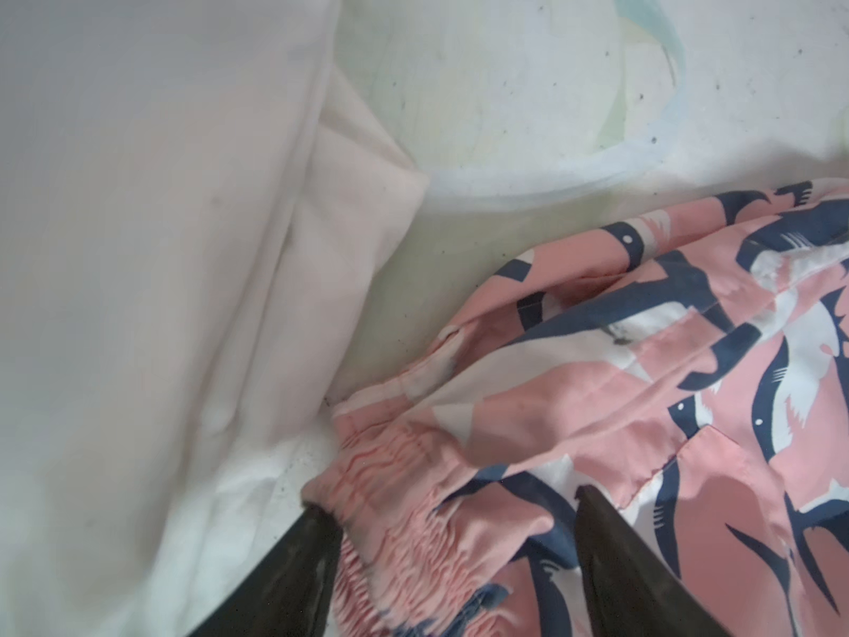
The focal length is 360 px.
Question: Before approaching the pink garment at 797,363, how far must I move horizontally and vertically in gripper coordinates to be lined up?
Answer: right 194 mm, down 31 mm

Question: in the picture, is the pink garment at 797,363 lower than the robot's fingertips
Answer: no

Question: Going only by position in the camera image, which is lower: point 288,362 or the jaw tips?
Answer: the jaw tips

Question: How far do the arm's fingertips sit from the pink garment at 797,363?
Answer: 223 mm

